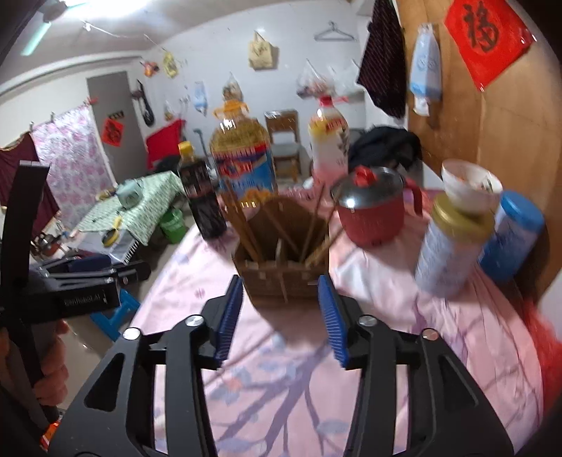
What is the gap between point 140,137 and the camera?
243.8 centimetres

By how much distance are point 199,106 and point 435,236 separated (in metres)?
2.804

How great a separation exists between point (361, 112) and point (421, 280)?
2304 mm

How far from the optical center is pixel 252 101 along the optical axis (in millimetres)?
2200

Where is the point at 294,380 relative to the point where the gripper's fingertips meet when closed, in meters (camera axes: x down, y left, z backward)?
(0.198, -0.018, -0.135)

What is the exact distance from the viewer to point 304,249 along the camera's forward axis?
332 mm

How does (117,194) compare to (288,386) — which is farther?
(117,194)

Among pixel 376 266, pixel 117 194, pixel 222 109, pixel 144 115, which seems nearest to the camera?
pixel 376 266

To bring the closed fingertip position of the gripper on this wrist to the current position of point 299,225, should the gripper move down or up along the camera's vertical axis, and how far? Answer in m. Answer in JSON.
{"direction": "up", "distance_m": 0.036}

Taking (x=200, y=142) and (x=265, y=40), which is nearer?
(x=265, y=40)

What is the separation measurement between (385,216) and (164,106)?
3065 millimetres

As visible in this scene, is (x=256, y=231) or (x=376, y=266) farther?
(x=376, y=266)

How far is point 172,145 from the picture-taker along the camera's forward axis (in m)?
2.327

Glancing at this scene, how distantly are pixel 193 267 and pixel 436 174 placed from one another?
38.49 inches

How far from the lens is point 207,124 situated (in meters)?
2.428

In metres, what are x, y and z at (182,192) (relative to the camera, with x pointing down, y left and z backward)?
(-0.307, 0.946, -1.891)

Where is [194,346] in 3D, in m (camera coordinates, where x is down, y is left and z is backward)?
(0.045, 0.032, -0.066)

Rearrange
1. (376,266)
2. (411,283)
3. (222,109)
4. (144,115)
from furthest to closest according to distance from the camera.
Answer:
(144,115) → (222,109) → (376,266) → (411,283)

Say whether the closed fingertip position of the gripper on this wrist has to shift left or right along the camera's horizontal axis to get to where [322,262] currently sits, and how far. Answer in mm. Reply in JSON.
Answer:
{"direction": "right", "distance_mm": 56}

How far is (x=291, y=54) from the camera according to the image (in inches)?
70.98

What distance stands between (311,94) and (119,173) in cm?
248.2

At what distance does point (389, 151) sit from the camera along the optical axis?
0.822 m

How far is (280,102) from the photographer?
2173mm

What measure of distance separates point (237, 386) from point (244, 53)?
8.876 ft

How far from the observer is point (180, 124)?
2367mm

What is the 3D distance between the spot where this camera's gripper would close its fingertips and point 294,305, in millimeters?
259

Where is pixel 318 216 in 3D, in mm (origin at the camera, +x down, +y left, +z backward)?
(-13, -54, -321)
